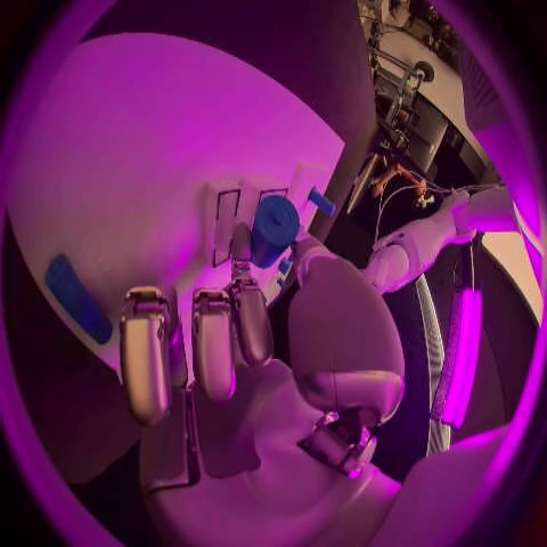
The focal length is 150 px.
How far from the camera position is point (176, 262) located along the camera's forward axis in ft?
0.335

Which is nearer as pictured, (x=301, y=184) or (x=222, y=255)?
(x=222, y=255)

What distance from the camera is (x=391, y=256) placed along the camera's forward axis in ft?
0.934

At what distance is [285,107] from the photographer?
97mm

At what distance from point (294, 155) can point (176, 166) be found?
0.122 meters

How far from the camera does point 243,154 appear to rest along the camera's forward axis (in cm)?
9.8

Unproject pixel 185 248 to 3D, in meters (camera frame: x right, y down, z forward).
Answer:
(-0.062, -0.014, 0.103)

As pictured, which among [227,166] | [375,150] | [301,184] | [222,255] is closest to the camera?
[227,166]

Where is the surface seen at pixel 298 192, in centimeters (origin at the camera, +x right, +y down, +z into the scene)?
(3.8, -8.5, 18.8)

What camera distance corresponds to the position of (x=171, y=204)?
77 millimetres

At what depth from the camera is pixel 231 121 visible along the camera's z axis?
0.076m

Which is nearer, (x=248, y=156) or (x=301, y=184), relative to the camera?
(x=248, y=156)

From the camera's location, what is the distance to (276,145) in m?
0.116

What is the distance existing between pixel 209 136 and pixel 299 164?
0.389 ft

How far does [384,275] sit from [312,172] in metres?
0.247

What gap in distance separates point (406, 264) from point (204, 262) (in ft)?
1.303

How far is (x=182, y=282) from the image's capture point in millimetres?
118

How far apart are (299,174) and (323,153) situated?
6.3cm

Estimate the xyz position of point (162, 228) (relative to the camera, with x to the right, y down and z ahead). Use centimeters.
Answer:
(-6.6, -2.2, 8.0)

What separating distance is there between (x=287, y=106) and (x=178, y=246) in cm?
12.5

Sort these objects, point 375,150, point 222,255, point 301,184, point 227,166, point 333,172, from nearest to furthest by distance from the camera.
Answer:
1. point 227,166
2. point 222,255
3. point 301,184
4. point 333,172
5. point 375,150

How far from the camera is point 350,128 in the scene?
21.7 cm

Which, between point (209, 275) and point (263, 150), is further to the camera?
point (209, 275)
